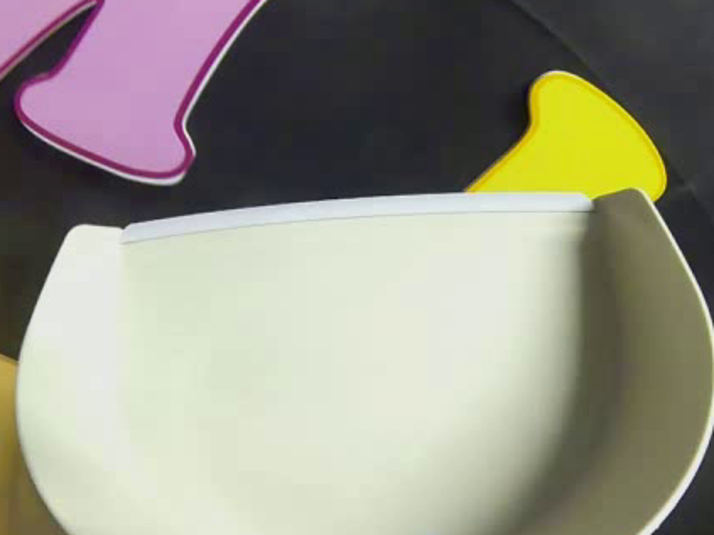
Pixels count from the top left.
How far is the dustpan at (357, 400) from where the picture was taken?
approximately 0.154 m
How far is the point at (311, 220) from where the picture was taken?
approximately 0.191 m
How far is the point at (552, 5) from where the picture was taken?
approximately 0.367 m
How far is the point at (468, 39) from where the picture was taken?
approximately 0.376 m
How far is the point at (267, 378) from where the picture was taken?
approximately 0.161 m
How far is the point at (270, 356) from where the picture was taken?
approximately 0.165 m
